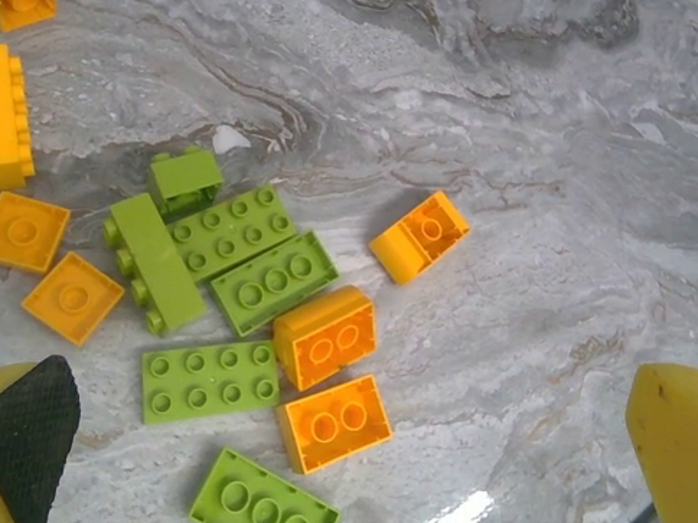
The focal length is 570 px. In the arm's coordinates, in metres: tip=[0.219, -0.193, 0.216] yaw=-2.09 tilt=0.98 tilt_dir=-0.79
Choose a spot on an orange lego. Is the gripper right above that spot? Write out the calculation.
Orange lego: at (413, 245)
Spot straight below the gripper: (186, 444)
Gap right in the picture ≈ 0.113 m
Gap up in the picture ≈ 0.107 m
Picture right, in the arm's axes = (cos(yaw), sin(yaw)) = (cos(-2.09), sin(-2.09)) = (-0.496, -0.868)
Picture up, in the arm's axes = (-sin(yaw), cos(yaw)) = (0.868, -0.496)
Move = gap right × picture right + gap up × picture up = 0.113 × (-0.496, -0.868) + 0.107 × (0.868, -0.496) = (0.037, -0.151) m
Target = tip + move = (0.219, -0.193) + (0.037, -0.151) = (0.256, -0.344) m
Length of the move = √(0.037² + (-0.151)²) = 0.155 m
Lined up (within 0.02 m)? 0.155 ≥ 0.02, so no
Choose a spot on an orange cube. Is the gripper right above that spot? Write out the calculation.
Orange cube: at (323, 336)
Spot straight below the gripper: (186, 444)
Gap right in the picture ≈ 0.056 m
Gap up in the picture ≈ 0.048 m
Picture right, in the arm's axes = (cos(yaw), sin(yaw)) = (cos(-2.09), sin(-2.09)) = (-0.496, -0.868)
Picture up, in the arm's axes = (-sin(yaw), cos(yaw)) = (0.868, -0.496)
Move = gap right × picture right + gap up × picture up = 0.056 × (-0.496, -0.868) + 0.048 × (0.868, -0.496) = (0.014, -0.072) m
Target = tip + move = (0.219, -0.193) + (0.014, -0.072) = (0.233, -0.265) m
Length of the move = √(0.014² + (-0.072)²) = 0.073 m
Lined up (within 0.02 m)? 0.073 ≥ 0.02, so no
